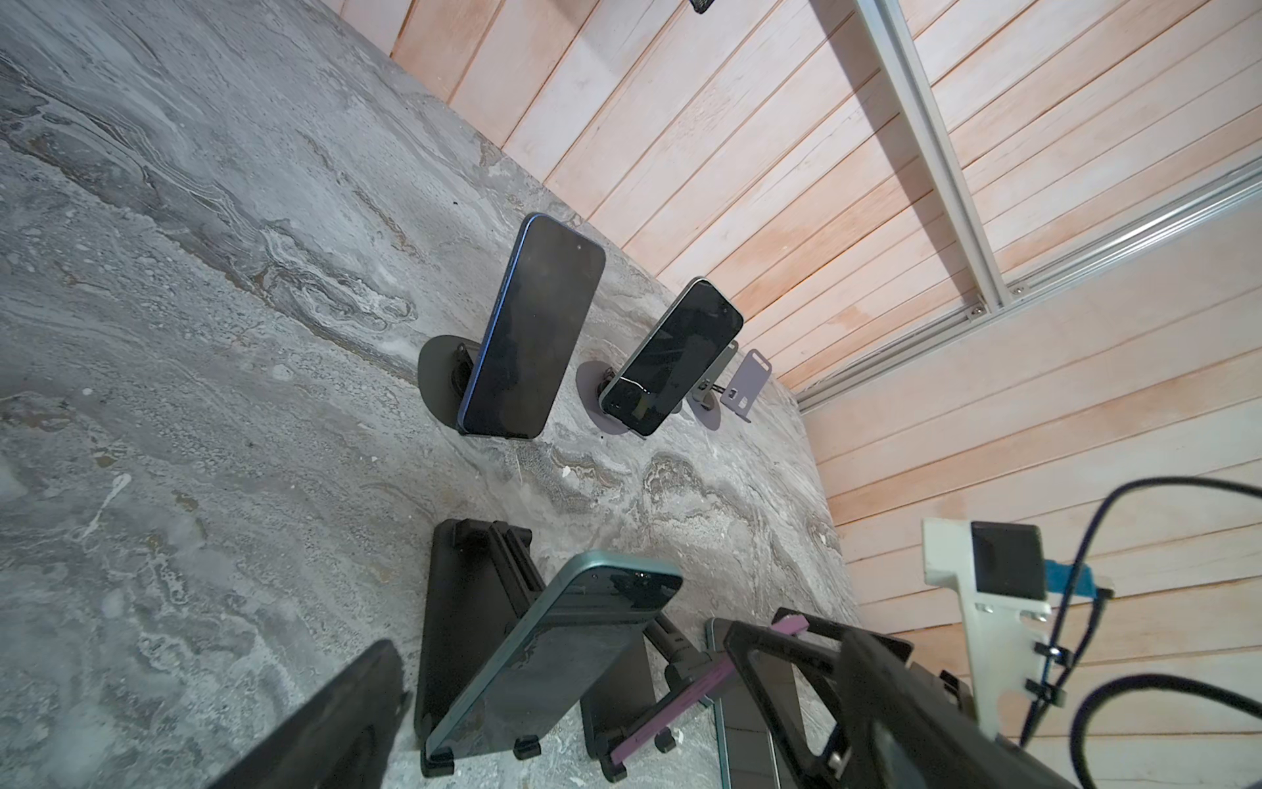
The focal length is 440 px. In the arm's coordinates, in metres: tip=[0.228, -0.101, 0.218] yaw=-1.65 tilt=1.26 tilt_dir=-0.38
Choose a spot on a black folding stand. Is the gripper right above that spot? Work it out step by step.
Black folding stand: pixel (484, 576)
Spot straight below the gripper: (330, 722)
Gap right in the image ≈ 0.063 m
Gap up in the image ≈ 0.077 m
Image right, in the arm's axes = (cos(yaw), sin(yaw)) = (cos(-1.65), sin(-1.65)) = (-0.079, -0.997)
Image up, in the arm's axes = (-sin(yaw), cos(yaw)) = (0.997, -0.079)
Move = gap right × image right + gap up × image up = 0.063 × (-0.079, -0.997) + 0.077 × (0.997, -0.079) = (0.072, -0.069) m
Goal = tip + move = (0.228, -0.101) + (0.072, -0.069) = (0.300, -0.170) m
Distance to move = √(0.072² + (-0.069)²) = 0.100 m
Lined up (within 0.02 m)? 0.100 ≥ 0.02, so no
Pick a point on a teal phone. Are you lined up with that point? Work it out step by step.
Teal phone: pixel (607, 593)
Spot straight below the gripper: (330, 722)
Gap right in the image ≈ 0.059 m
Gap up in the image ≈ 0.040 m
Image right, in the arm's axes = (cos(yaw), sin(yaw)) = (cos(-1.65), sin(-1.65)) = (-0.079, -0.997)
Image up, in the arm's axes = (-sin(yaw), cos(yaw)) = (0.997, -0.079)
Move = gap right × image right + gap up × image up = 0.059 × (-0.079, -0.997) + 0.040 × (0.997, -0.079) = (0.035, -0.062) m
Goal = tip + move = (0.228, -0.101) + (0.035, -0.062) = (0.263, -0.163) m
Distance to move = √(0.035² + (-0.062)²) = 0.071 m
Lined up (within 0.02 m)? 0.071 ≥ 0.02, so no
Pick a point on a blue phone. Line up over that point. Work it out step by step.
Blue phone: pixel (554, 272)
Spot straight below the gripper: (330, 722)
Gap right in the image ≈ 0.016 m
Gap up in the image ≈ 0.223 m
Image right, in the arm's axes = (cos(yaw), sin(yaw)) = (cos(-1.65), sin(-1.65)) = (-0.079, -0.997)
Image up, in the arm's axes = (-sin(yaw), cos(yaw)) = (0.997, -0.079)
Move = gap right × image right + gap up × image up = 0.016 × (-0.079, -0.997) + 0.223 × (0.997, -0.079) = (0.221, -0.034) m
Goal = tip + move = (0.228, -0.101) + (0.221, -0.034) = (0.449, -0.135) m
Distance to move = √(0.221² + (-0.034)²) = 0.224 m
Already lined up (within 0.02 m)? 0.224 ≥ 0.02, so no
